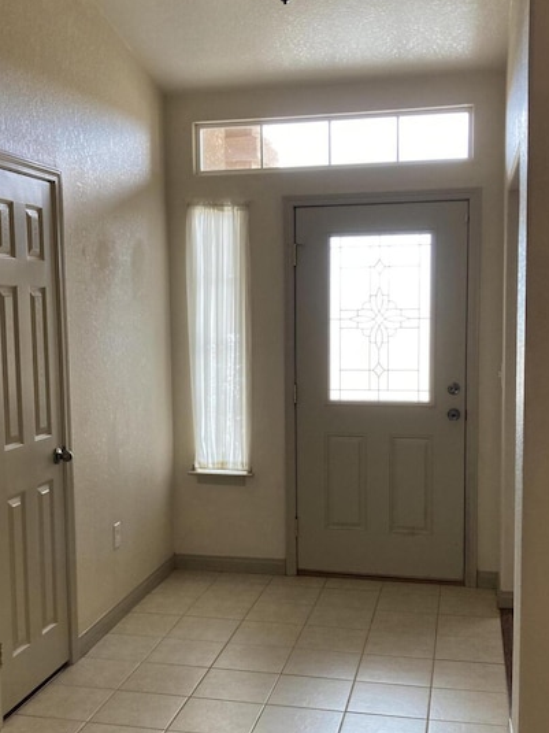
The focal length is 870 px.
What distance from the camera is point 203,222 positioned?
190 inches

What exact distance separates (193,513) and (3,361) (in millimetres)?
2110

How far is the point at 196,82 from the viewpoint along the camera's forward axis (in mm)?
4722

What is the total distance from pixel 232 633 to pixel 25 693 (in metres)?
1.07

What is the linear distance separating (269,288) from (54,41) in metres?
1.79

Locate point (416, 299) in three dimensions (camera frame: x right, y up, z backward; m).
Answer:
(0.74, 0.35, -4.65)

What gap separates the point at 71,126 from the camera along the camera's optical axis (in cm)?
366

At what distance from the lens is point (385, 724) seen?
10.1 ft

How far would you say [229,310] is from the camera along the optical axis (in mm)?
4830

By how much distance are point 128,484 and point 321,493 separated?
45.1 inches

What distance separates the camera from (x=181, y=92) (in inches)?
191

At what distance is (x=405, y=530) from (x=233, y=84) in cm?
257

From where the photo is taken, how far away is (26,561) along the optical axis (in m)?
3.23

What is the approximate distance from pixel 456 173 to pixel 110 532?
2.52 m

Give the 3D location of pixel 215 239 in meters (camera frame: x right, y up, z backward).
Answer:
(-0.33, 0.70, -4.82)

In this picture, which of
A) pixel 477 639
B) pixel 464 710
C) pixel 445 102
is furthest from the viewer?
pixel 445 102

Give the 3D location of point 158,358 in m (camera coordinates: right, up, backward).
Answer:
(-0.63, 0.04, -4.69)

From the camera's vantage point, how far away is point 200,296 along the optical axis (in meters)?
4.86

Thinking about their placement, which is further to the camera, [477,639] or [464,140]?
[464,140]

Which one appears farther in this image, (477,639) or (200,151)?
(200,151)

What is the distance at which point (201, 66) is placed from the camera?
4.51 m

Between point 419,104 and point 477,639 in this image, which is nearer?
point 477,639

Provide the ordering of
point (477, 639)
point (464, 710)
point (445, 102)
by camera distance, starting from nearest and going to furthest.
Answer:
point (464, 710), point (477, 639), point (445, 102)
